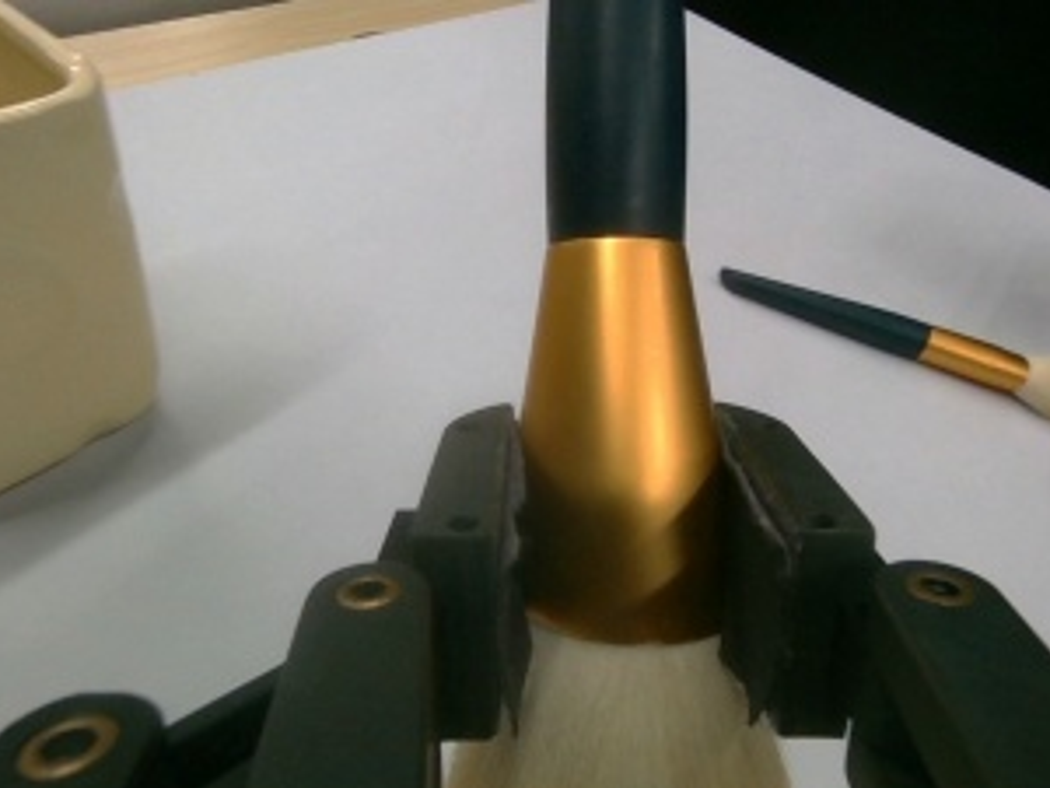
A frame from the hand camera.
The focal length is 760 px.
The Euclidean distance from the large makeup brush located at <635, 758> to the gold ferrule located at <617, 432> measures 33 millimeters.
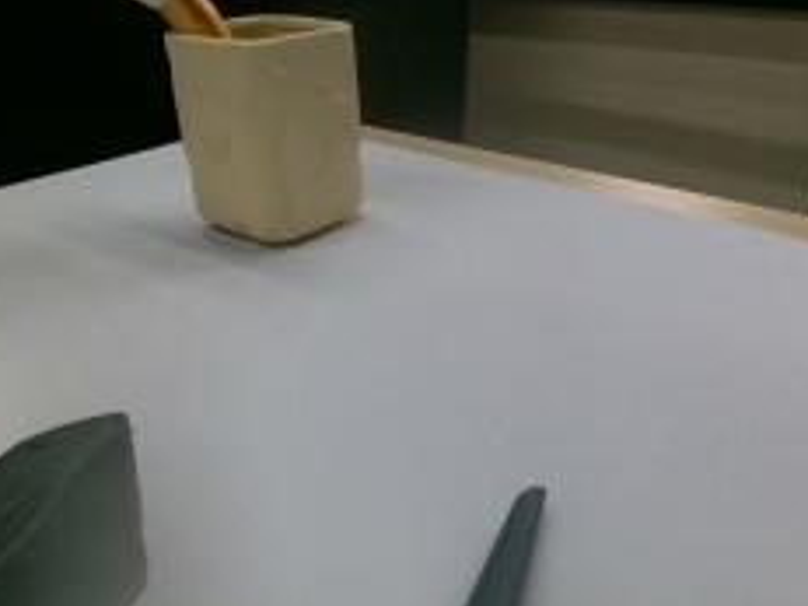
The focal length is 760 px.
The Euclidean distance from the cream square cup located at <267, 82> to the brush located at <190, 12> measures 61 millimeters.
